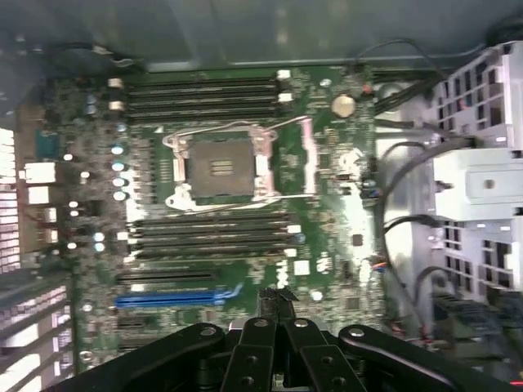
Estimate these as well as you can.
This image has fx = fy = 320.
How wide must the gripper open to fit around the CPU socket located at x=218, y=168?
87 mm

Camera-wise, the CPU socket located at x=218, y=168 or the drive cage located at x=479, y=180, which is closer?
the drive cage

